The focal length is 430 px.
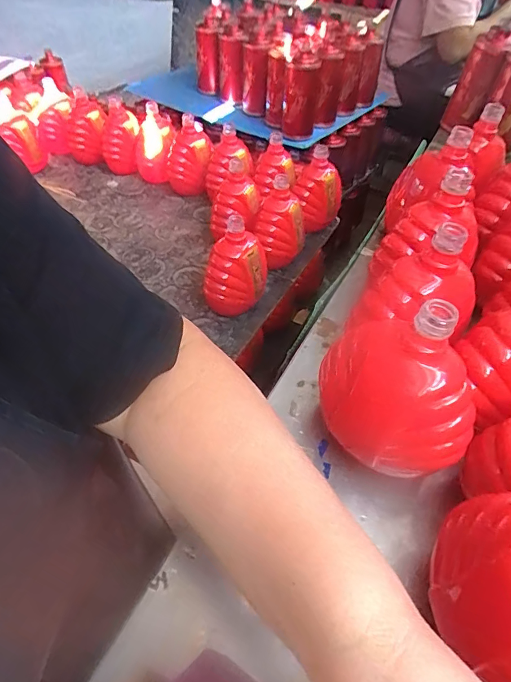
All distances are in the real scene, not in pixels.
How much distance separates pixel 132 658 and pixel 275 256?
66.8 centimetres

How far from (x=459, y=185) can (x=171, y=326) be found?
34.7 cm

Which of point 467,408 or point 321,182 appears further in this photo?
point 321,182

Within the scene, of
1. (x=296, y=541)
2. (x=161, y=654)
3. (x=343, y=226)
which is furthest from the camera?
(x=343, y=226)

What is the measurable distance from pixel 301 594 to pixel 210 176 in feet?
2.943

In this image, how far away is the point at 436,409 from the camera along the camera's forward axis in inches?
12.77

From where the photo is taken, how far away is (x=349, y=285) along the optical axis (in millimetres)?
586

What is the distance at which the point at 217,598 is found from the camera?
1.055ft

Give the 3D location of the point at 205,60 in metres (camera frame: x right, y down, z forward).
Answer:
(-0.135, -0.751, 1.158)

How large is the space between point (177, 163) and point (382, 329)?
796 millimetres

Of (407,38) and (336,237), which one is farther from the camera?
(336,237)

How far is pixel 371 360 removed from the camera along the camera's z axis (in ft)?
1.175

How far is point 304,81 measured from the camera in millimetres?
961

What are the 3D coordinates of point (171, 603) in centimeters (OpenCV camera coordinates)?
(-6.1, 19.3, 31.7)

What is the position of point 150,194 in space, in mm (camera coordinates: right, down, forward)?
(-255, -357, 1055)

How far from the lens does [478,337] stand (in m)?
0.382

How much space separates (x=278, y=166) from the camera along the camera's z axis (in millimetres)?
905

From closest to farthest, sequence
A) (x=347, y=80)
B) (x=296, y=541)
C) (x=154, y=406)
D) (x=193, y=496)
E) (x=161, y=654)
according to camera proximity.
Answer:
(x=296, y=541) → (x=193, y=496) → (x=154, y=406) → (x=161, y=654) → (x=347, y=80)

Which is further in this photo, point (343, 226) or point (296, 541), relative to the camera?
point (343, 226)

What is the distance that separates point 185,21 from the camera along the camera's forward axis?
6.333 ft

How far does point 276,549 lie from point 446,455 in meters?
0.199

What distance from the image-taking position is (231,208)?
82.8 centimetres

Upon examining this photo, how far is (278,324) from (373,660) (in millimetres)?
813
